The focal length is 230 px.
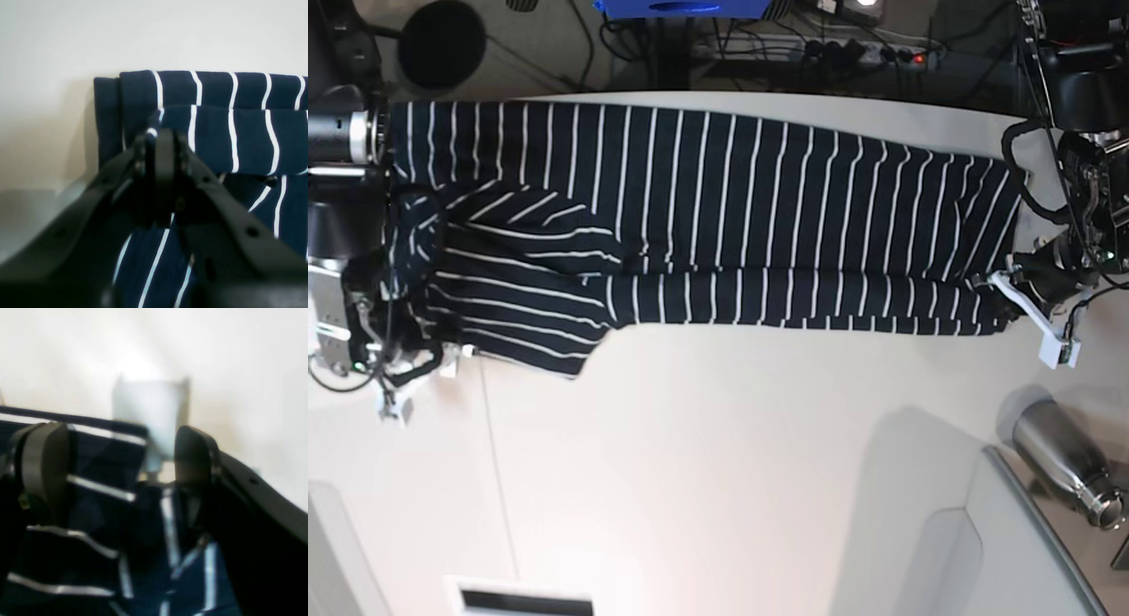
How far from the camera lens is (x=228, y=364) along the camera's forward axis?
11.1 centimetres

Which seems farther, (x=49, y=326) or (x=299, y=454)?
(x=299, y=454)

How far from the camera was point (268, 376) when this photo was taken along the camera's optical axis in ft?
0.378

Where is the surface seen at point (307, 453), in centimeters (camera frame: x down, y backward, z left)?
(-0.4, -13.2, -7.7)

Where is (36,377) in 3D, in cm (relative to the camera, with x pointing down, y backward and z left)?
(-4.0, -10.2, 5.5)

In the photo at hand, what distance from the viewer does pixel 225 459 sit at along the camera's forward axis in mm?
88

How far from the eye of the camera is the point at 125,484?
0.343 ft

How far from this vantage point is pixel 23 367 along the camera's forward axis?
0.100 metres

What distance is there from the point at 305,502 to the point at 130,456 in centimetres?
10.4

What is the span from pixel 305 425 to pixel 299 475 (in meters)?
0.027

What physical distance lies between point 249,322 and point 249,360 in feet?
0.050

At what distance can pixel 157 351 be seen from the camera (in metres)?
0.105

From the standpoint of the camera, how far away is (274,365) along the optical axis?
0.114 meters

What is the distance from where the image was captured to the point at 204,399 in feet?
0.379

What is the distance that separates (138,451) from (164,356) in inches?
1.72

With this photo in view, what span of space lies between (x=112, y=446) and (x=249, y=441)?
0.070 metres

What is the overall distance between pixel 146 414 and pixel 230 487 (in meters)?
0.056

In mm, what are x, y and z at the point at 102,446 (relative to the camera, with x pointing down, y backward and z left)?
(-7, -101, 23)

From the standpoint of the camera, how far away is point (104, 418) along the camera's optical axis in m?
0.112
